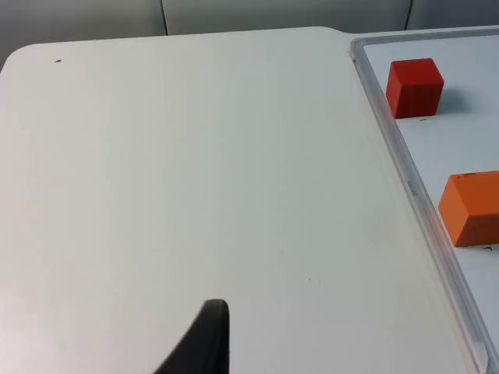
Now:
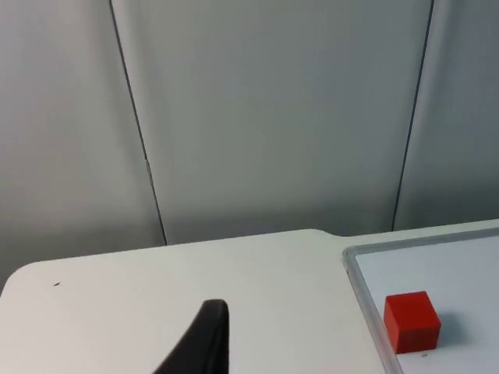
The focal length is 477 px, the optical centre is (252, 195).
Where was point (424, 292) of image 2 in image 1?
[430, 59]
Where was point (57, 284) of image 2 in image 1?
[58, 61]
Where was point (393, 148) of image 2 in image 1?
out of view
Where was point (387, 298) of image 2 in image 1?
[393, 62]
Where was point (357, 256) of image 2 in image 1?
[365, 46]
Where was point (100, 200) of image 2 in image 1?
out of view
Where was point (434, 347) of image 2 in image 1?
[434, 112]
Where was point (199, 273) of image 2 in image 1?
[202, 58]
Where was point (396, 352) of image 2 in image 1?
[395, 116]
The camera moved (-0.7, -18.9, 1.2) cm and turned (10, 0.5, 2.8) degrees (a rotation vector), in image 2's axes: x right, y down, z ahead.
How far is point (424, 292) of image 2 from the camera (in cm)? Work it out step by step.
Same point in image 1: (430, 59)
Lens distortion: small
Without the rotation = (430, 59) rotated by (-10, -0.5, -2.8) degrees = (415, 138)
Parallax in y = 138 - 292 = -154 px
Pixels from centre = 138 - 195 = -57 px
Depth = (focal length · move down - pixels from centre · move ahead) / parallax = (477 · (-18.9) - (-57) · 1.2) / (-154) = (-9015.3 - (-68.4)) / (-154) = -8946.9 / (-154) = 58.1 cm
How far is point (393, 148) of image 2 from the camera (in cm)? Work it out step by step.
Same point in image 1: out of view, so can't triangulate
Depth by eye ≈ 74.4 cm
